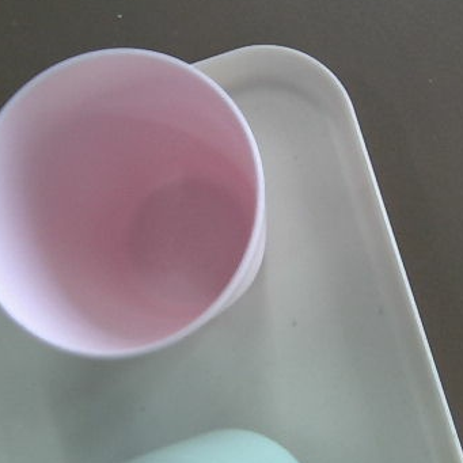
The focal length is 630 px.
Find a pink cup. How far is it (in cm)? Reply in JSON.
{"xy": [116, 202], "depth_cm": 23.0}
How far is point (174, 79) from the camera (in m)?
0.163
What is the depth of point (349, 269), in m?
0.229
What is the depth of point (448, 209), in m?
0.228
